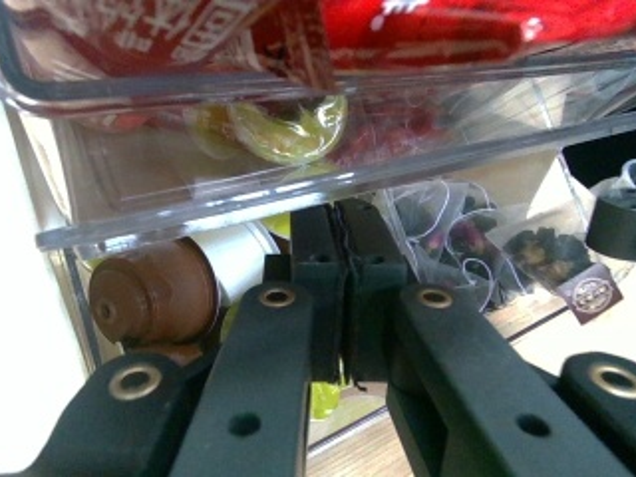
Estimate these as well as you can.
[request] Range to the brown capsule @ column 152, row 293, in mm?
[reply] It's about 159 mm away.
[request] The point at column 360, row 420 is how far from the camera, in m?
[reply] The camera is 0.163 m from the point at column 360, row 420.
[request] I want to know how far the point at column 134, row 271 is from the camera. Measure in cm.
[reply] About 15.9 cm.
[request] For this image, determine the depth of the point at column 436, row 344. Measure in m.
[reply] Around 0.066 m.
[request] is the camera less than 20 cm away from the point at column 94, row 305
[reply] Yes
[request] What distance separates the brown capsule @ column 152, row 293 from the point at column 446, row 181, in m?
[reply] Straight line: 0.174 m.
